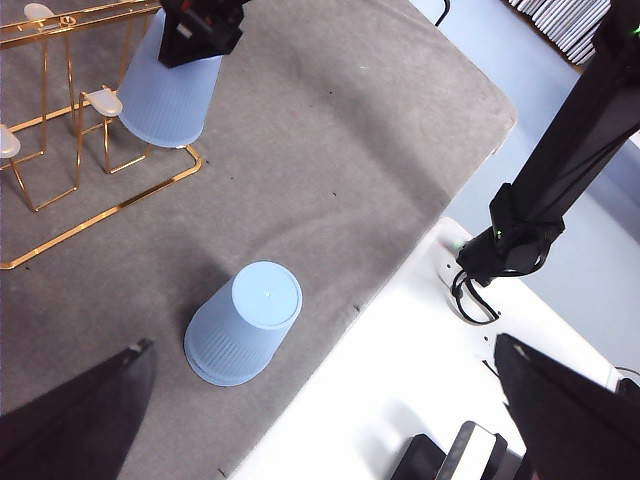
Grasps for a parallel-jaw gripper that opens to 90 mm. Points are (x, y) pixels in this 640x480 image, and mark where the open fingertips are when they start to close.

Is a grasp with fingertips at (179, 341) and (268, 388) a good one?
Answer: No

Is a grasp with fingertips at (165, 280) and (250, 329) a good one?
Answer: No

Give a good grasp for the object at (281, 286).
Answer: [[208, 284], [290, 349]]

